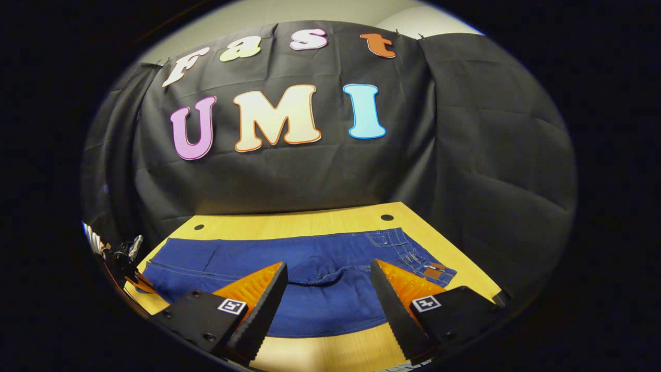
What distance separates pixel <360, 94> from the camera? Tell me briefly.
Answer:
Seen from the camera, pixel <360, 94> lies at a depth of 61.1 cm.
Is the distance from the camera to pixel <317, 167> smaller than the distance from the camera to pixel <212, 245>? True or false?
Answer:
False.
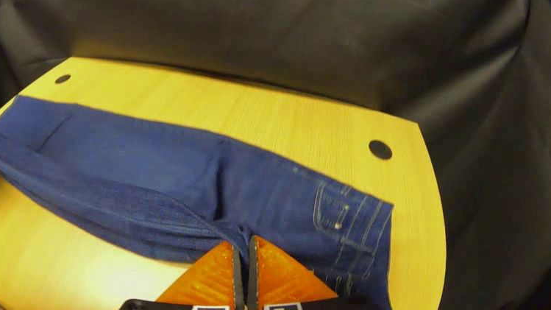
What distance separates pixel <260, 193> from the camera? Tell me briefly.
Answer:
Seen from the camera, pixel <260, 193> lies at a depth of 31.6 cm.
